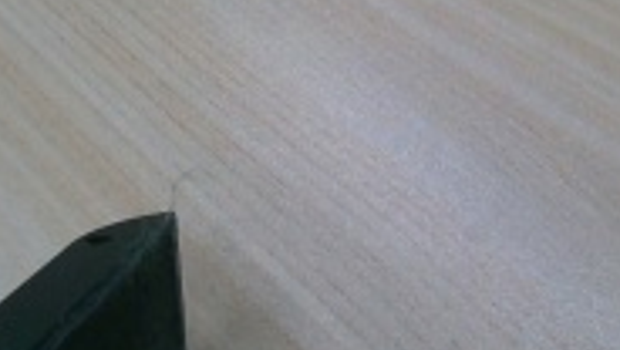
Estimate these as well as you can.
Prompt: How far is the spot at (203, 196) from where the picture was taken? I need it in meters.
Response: 0.118

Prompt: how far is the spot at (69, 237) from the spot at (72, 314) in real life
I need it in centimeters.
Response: 5.1

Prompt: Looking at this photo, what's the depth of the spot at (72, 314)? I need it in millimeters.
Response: 67

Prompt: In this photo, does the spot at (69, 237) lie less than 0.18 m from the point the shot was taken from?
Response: yes

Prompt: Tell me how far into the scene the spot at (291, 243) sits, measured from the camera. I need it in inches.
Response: 4.4

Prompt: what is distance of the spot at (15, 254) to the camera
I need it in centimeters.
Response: 11.7

